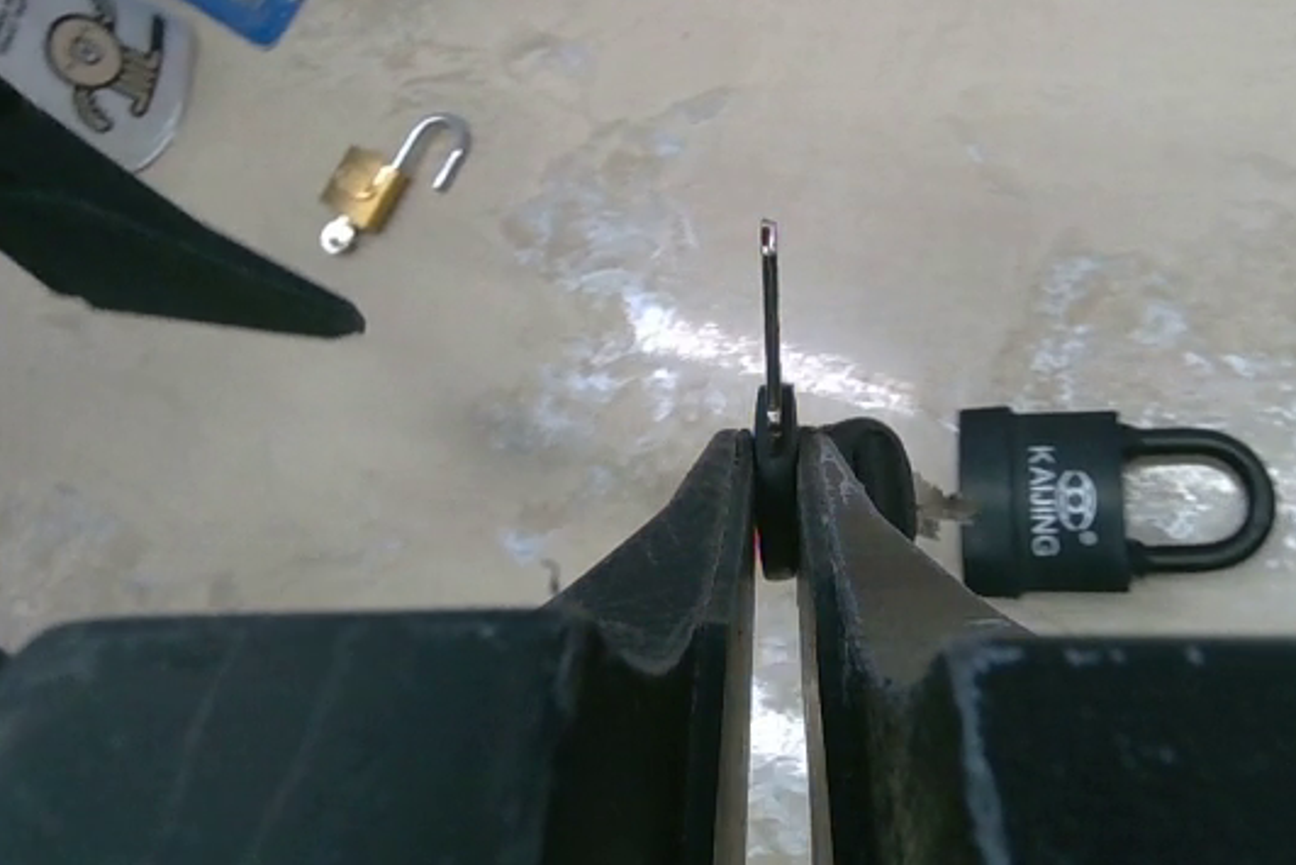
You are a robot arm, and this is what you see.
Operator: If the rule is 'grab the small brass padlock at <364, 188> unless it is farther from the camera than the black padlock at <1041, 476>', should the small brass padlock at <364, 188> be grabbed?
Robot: no
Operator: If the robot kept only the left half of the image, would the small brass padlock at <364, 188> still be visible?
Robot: yes
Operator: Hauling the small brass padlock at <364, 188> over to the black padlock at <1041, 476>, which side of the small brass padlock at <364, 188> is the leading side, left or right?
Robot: right
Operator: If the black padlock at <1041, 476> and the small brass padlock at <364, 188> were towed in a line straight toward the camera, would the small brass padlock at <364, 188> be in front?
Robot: no
